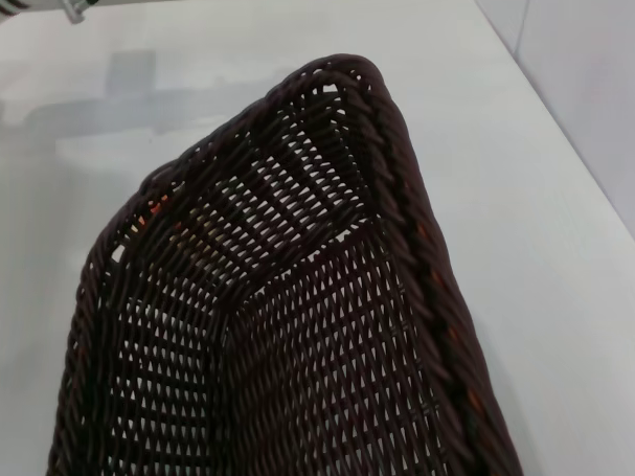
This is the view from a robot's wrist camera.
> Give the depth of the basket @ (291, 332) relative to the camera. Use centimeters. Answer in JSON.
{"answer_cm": 38.9}
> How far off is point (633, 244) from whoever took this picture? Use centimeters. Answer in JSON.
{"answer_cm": 45.6}
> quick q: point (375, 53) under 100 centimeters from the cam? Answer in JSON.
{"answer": true}
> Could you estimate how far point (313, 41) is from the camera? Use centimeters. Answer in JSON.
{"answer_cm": 66.8}
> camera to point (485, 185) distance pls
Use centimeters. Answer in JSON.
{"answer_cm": 50.6}
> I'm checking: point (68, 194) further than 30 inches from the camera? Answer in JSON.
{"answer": false}
